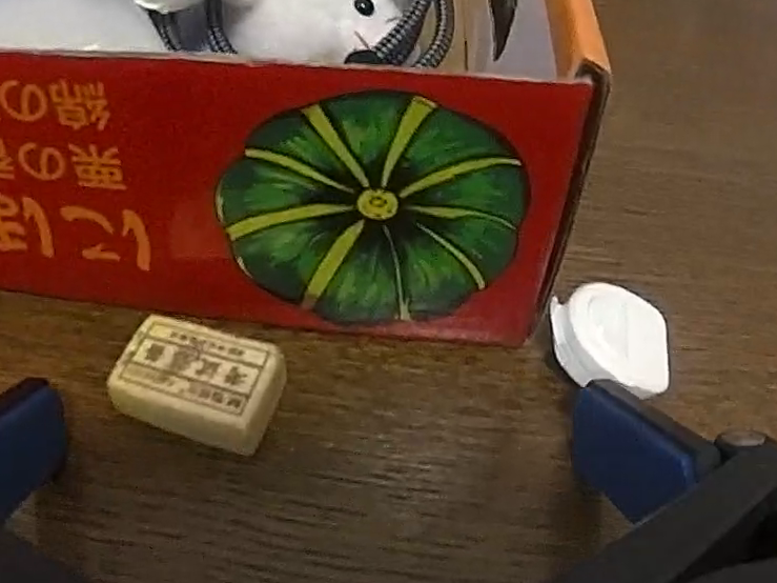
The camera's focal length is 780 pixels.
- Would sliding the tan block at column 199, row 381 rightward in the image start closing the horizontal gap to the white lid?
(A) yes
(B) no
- A
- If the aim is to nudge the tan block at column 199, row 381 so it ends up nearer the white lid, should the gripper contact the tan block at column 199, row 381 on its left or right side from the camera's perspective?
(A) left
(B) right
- A
